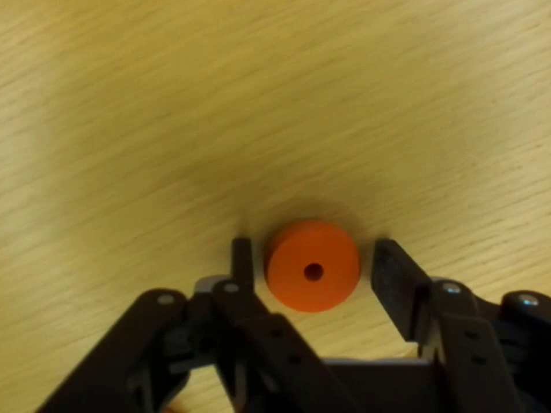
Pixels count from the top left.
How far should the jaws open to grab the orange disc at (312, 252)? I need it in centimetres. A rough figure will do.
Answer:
4 centimetres
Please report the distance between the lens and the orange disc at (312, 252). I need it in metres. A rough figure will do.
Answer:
0.16 metres
